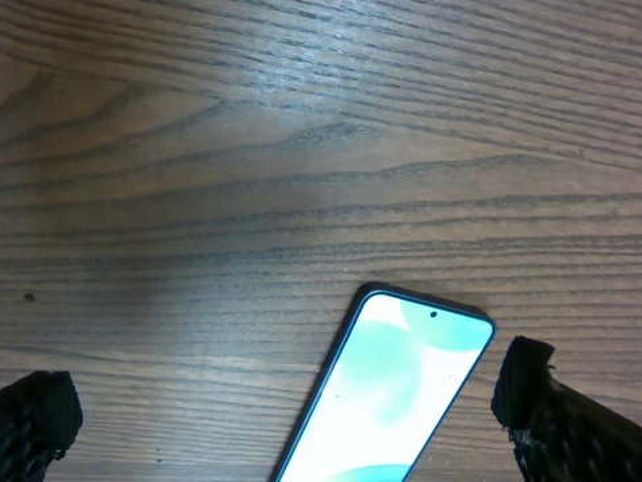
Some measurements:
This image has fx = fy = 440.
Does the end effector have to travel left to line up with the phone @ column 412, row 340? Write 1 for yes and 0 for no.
0
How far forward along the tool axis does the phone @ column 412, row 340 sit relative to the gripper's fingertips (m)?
0.099
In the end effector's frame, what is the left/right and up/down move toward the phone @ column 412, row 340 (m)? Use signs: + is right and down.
(0.069, 0.064)
